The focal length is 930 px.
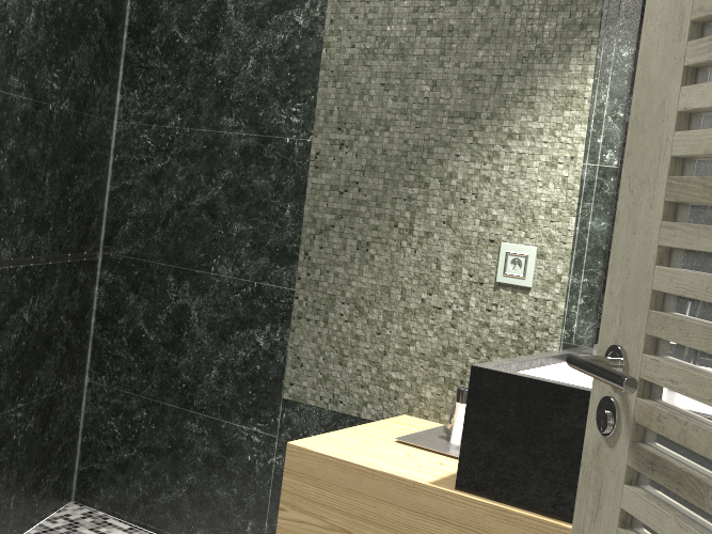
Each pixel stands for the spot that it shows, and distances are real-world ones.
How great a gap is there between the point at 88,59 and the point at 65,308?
971 mm

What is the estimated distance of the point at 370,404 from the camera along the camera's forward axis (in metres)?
3.25

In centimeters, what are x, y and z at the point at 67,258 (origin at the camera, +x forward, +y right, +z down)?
(372, -112, -3)

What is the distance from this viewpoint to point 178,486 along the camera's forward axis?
12.3 ft

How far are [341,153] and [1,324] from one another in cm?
130

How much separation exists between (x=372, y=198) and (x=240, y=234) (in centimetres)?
61

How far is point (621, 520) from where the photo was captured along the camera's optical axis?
4.50ft

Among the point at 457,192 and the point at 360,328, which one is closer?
the point at 457,192

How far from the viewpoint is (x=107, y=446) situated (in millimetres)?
3984

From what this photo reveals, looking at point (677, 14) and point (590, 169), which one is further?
point (590, 169)

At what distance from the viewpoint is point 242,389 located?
358 centimetres

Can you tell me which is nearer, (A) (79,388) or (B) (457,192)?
(B) (457,192)

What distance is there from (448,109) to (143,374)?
1.70 metres

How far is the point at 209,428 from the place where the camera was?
3667mm

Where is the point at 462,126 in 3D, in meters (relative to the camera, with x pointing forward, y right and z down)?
(3.06, 0.35, -0.46)

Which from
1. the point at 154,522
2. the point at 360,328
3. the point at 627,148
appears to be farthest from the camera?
the point at 154,522

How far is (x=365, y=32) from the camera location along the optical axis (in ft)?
10.8

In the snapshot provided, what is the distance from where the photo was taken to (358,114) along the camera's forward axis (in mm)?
3298

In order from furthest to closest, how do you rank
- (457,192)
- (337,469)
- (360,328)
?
(360,328) → (457,192) → (337,469)

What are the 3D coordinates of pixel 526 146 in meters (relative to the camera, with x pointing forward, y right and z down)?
(2.93, 0.54, -0.38)

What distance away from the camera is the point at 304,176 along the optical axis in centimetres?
343

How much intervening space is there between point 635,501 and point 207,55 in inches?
111

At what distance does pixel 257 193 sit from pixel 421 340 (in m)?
0.89
